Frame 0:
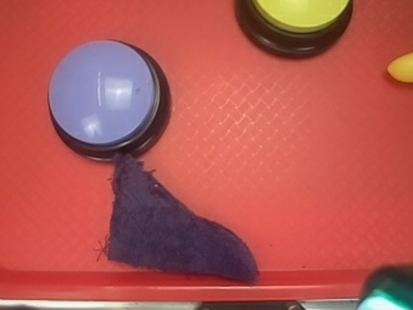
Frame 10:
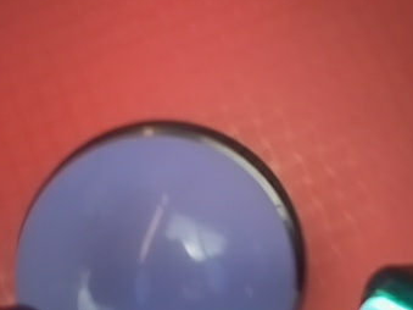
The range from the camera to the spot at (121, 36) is 13.6 centimeters.
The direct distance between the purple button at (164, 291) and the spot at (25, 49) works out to 9.4 centimeters.
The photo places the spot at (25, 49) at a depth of 13.5 centimeters.
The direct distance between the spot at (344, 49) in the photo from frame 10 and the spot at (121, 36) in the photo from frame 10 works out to 7.5 centimeters.
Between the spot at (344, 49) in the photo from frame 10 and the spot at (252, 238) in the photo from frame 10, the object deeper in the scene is the spot at (344, 49) in the photo from frame 10.
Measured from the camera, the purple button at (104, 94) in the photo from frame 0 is 26.0 centimeters away.
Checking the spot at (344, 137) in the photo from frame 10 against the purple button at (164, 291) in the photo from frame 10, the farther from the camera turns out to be the spot at (344, 137) in the photo from frame 10.
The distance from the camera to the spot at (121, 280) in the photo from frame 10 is 9.2 centimeters.
